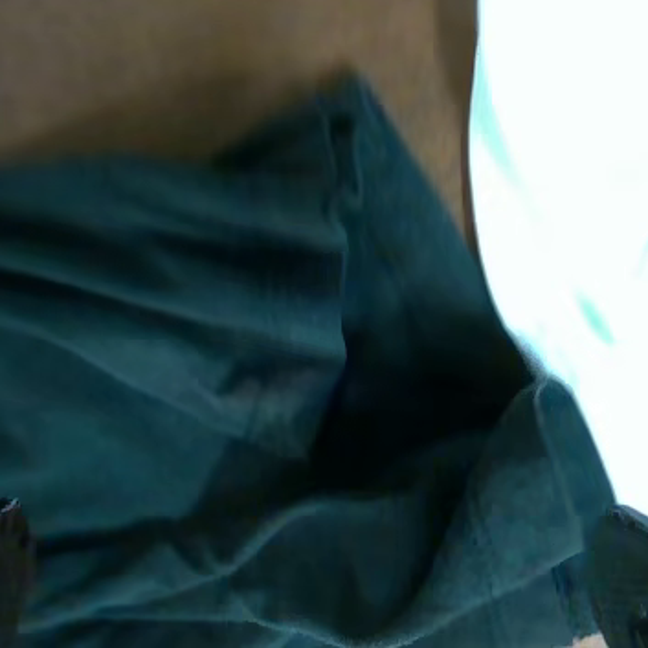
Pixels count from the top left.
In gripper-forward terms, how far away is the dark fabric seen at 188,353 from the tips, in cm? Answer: 11.2
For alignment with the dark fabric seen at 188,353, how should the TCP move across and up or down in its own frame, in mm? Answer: left: 43 and down: 27
